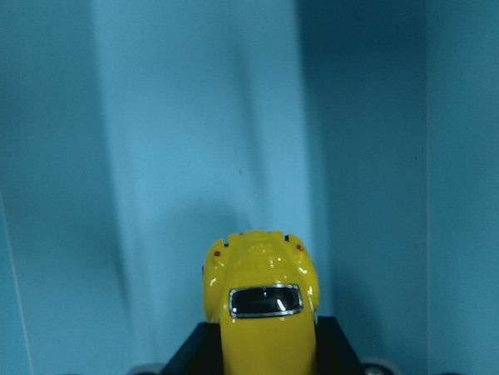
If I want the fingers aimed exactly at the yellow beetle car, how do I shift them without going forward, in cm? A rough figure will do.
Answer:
0 cm to the left, 3 cm up
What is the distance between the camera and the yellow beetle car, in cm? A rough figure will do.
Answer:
~14 cm
